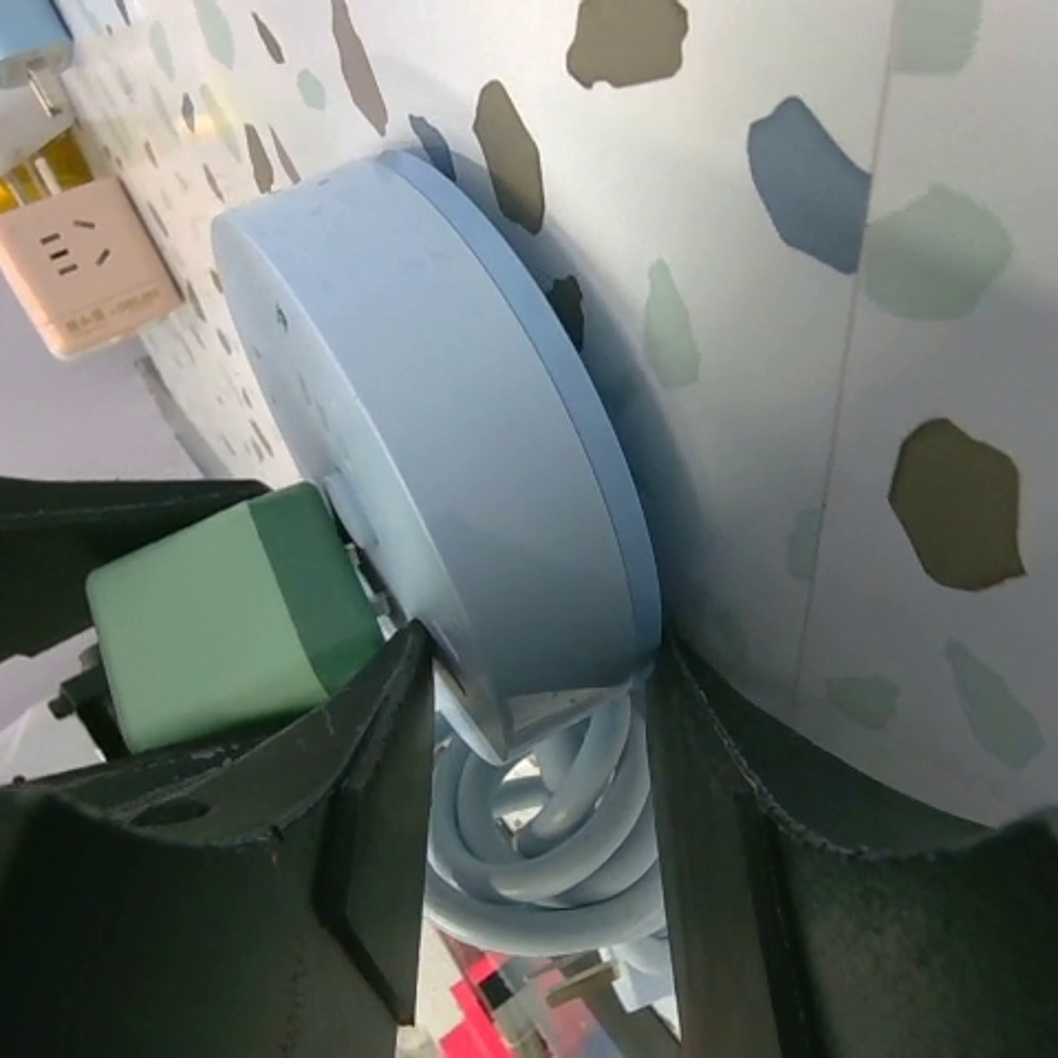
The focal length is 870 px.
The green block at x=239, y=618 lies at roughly 14.9 centimetres from the camera.
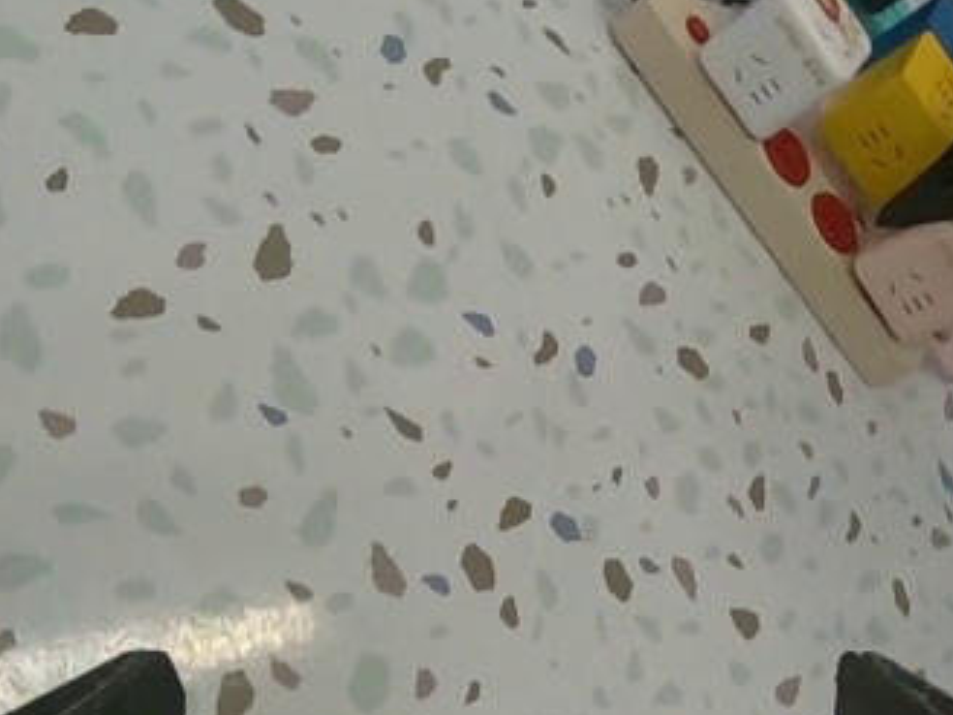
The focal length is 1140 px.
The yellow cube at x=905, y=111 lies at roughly 60.8 centimetres from the camera.
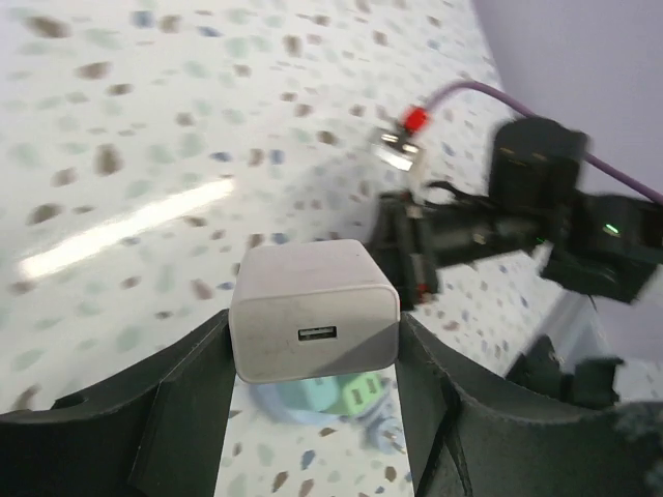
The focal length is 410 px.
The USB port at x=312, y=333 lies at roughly 12.4 centimetres from the camera.
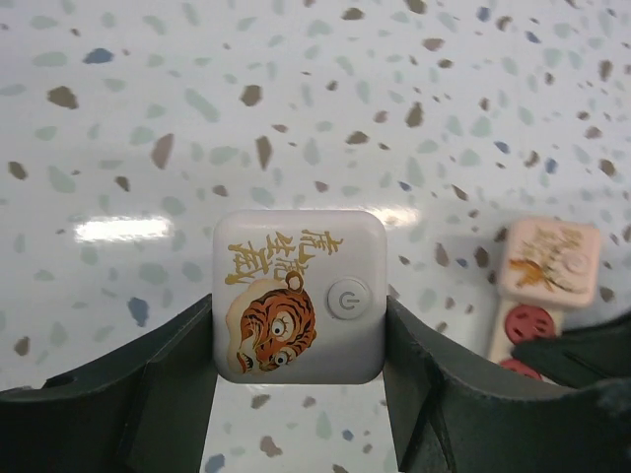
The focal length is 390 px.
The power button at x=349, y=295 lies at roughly 11.9 centimetres from the camera.
